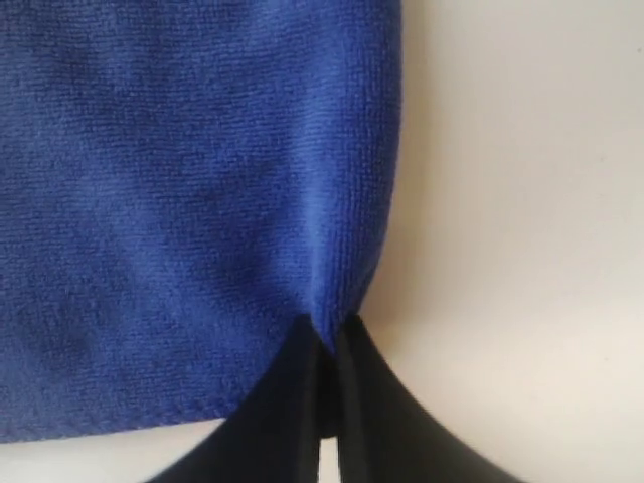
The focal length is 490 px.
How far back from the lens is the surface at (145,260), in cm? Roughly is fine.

12 cm.

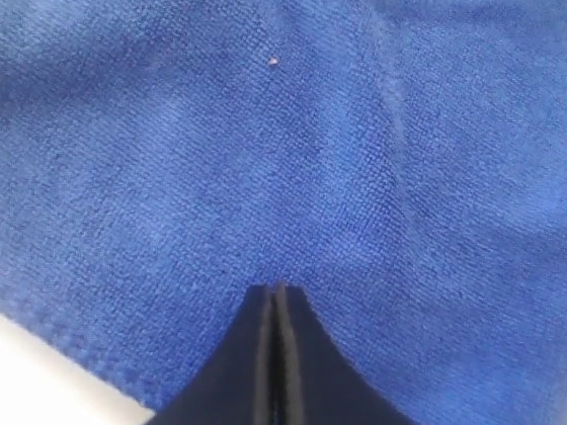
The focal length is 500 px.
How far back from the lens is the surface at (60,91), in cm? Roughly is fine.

11 cm.

